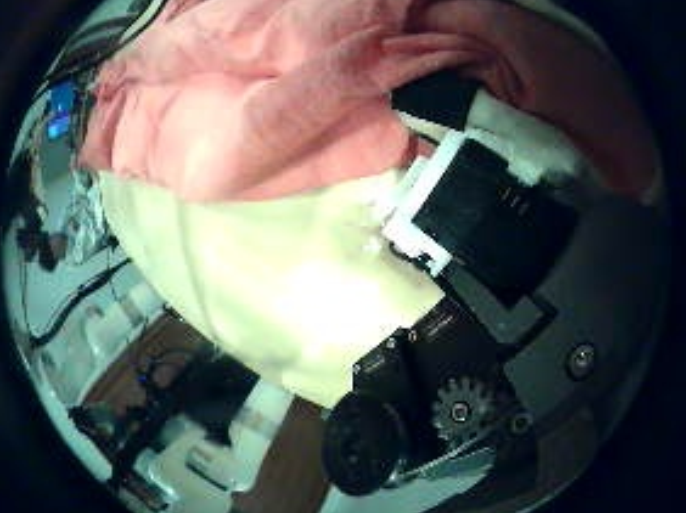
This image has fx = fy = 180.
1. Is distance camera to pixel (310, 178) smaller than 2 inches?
No.
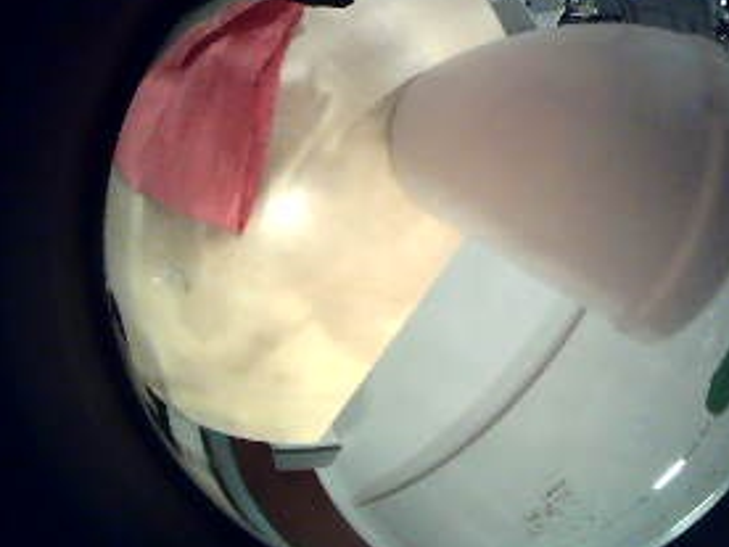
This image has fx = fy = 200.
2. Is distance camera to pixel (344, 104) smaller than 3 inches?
No.
